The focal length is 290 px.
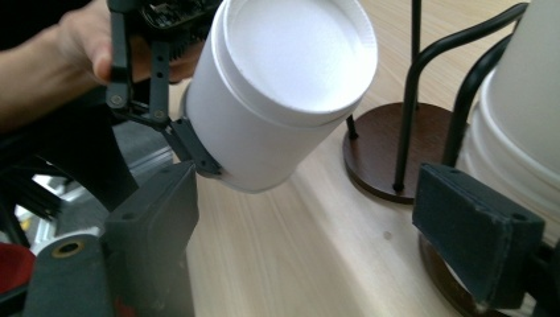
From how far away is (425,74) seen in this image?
1.006 ft

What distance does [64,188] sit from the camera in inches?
55.97

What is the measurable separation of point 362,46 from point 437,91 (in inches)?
8.53

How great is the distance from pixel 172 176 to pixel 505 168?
111mm

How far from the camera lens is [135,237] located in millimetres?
63

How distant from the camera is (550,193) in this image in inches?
3.42

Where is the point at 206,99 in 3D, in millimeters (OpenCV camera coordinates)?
(-32, -25, 125)

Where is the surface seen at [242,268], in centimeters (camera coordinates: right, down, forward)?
(-2.8, 8.5, 22.1)

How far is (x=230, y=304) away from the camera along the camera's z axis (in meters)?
0.205

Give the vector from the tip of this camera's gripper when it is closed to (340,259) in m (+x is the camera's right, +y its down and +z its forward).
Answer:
(0.035, 0.066, 0.093)

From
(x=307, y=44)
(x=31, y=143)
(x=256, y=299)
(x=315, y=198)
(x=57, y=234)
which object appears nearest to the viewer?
(x=307, y=44)

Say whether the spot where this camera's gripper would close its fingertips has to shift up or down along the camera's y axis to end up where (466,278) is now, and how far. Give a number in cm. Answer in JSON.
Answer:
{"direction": "down", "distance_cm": 2.5}

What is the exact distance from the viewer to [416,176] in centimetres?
21.9

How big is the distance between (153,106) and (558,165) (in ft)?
0.555

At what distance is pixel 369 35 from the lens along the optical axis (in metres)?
0.110

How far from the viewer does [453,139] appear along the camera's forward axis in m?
0.135

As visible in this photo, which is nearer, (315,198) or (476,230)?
(476,230)

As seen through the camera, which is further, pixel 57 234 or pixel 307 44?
pixel 57 234

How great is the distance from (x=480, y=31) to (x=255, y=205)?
196mm

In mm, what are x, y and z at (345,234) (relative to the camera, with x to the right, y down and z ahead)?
(50, 58, 216)

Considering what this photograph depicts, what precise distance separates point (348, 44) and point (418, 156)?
0.152m

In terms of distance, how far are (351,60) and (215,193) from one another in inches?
7.97

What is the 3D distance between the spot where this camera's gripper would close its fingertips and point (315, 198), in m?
0.136

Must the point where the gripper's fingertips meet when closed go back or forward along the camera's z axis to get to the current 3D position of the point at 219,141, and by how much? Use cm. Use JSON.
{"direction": "forward", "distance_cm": 3.0}

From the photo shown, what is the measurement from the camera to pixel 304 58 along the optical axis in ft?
0.342

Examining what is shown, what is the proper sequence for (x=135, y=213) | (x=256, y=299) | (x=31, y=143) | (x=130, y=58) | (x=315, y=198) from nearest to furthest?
1. (x=135, y=213)
2. (x=130, y=58)
3. (x=256, y=299)
4. (x=315, y=198)
5. (x=31, y=143)

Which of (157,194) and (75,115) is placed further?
(75,115)
